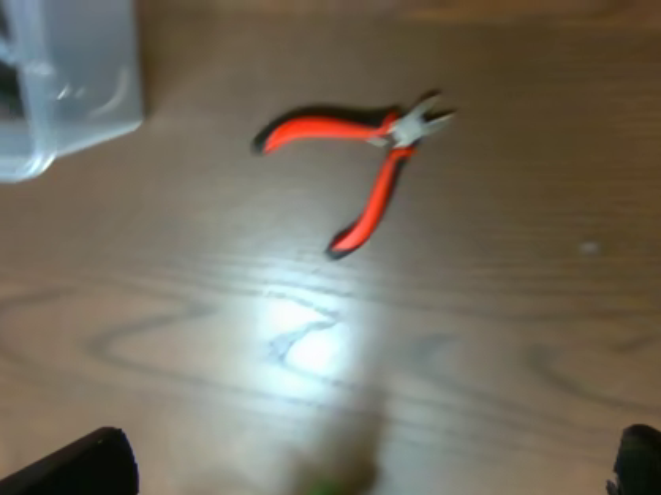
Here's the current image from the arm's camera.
Prompt: Camera-to-red-and-black cutting pliers range (m)?
Response: 0.283 m

Prompt: pointing at the red-and-black cutting pliers: required horizontal and vertical move
Measure in m.
Response: 0.012 m to the right and 0.029 m up

